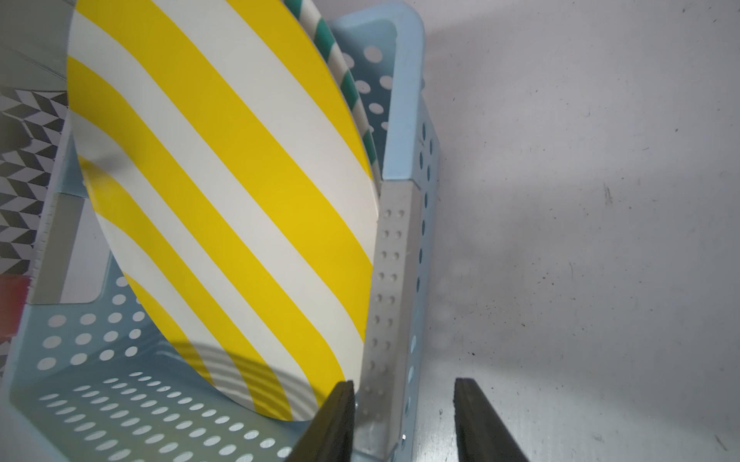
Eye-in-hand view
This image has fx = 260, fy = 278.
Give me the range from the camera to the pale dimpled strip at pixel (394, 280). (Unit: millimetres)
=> about 85 millimetres
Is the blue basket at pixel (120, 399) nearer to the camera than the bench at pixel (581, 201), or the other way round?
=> the bench
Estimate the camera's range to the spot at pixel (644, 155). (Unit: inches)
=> about 5.2 inches
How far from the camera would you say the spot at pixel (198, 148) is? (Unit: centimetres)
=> about 14.2 centimetres
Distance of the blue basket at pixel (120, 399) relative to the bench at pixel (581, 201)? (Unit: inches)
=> about 13.3 inches
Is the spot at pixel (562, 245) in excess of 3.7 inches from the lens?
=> yes
